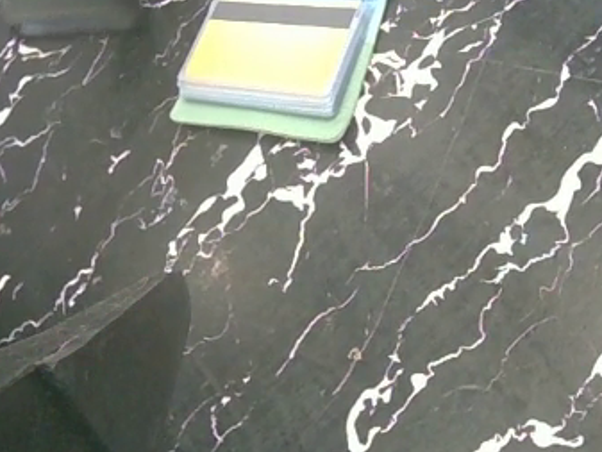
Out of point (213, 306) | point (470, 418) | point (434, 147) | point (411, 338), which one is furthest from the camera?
point (213, 306)

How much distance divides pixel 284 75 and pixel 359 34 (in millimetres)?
43

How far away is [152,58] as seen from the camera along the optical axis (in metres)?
0.456

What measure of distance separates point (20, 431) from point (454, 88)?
0.998 feet

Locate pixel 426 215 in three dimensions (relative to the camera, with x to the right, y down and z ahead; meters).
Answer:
(0.058, -0.005, 0.349)

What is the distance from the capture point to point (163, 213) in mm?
417

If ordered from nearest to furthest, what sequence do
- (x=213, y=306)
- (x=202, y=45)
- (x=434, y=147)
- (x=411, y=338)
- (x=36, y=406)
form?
(x=36, y=406) → (x=411, y=338) → (x=434, y=147) → (x=213, y=306) → (x=202, y=45)

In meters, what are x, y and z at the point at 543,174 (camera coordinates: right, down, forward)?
(0.107, -0.023, 0.330)

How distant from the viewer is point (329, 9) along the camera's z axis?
0.393m

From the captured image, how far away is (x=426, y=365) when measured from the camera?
329 mm

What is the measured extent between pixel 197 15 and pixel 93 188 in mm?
114

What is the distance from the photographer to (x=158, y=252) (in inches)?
16.18

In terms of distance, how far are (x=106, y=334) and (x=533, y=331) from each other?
23.4 centimetres

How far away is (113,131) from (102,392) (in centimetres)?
35.5

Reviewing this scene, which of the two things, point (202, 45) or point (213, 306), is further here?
point (202, 45)

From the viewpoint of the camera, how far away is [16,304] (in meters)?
0.442

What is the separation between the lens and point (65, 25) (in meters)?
0.445

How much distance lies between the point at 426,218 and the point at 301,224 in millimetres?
63

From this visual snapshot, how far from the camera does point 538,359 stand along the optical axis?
30.8 cm

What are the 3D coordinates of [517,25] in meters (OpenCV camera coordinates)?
(0.104, -0.096, 0.358)

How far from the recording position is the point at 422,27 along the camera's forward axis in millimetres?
381

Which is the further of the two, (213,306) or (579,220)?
(213,306)

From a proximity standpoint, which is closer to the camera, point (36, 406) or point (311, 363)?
point (36, 406)
